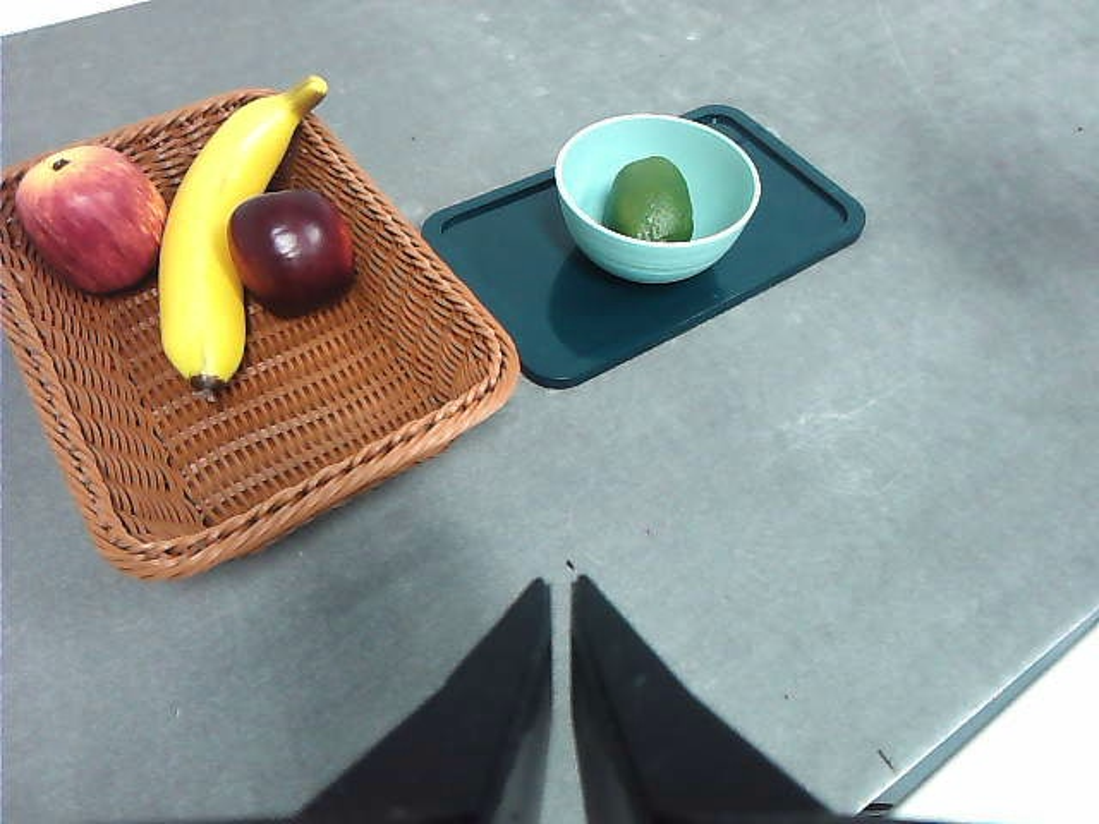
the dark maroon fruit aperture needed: 2.5 inches
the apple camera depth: 15.9 inches
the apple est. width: 2.6 inches
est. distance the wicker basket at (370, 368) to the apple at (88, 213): 6.3 inches
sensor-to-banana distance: 16.7 inches
